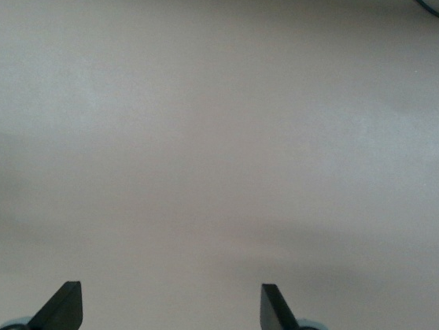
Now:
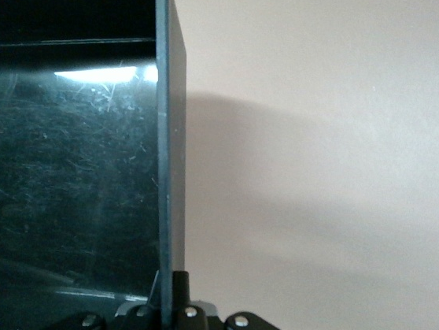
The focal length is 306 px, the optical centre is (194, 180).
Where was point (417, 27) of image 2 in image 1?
[321, 90]
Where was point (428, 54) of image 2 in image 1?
[329, 103]
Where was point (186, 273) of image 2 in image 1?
on the gripper
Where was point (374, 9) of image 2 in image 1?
[298, 82]
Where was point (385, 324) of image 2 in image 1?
[330, 258]
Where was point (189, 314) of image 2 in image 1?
on the gripper
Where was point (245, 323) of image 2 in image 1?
on the gripper
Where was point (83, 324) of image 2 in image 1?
on the gripper
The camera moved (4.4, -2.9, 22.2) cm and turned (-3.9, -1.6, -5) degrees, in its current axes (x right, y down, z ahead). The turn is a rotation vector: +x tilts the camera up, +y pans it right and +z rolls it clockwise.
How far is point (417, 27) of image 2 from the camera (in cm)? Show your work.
Same point in image 1: (321, 90)
Lens distortion: small
Corrected for the turn = (321, 90) rotated by (3.9, 1.6, 5) degrees = (343, 78)
Parallax in x = 343 - 417 = -74 px
Pixels from centre = 343 - 194 = 149 px
Depth = (focal length × move right - pixels from centre × move ahead) / parallax = (306 × 4.4 - 149 × 22.2) / (-74) = (1346.4 - 3307.8) / (-74) = -1961.4 / (-74) = 26.5 cm
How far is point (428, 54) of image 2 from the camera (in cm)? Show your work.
Same point in image 1: (329, 103)
Lens distortion: small
Corrected for the turn = (329, 103) rotated by (3.9, 1.6, 5) degrees = (349, 92)
Parallax in x = 349 - 428 = -79 px
Pixels from centre = 349 - 194 = 155 px
Depth = (focal length × move right - pixels from centre × move ahead) / parallax = (306 × 4.4 - 155 × 22.2) / (-79) = (1346.4 - 3441) / (-79) = -2094.6 / (-79) = 26.5 cm
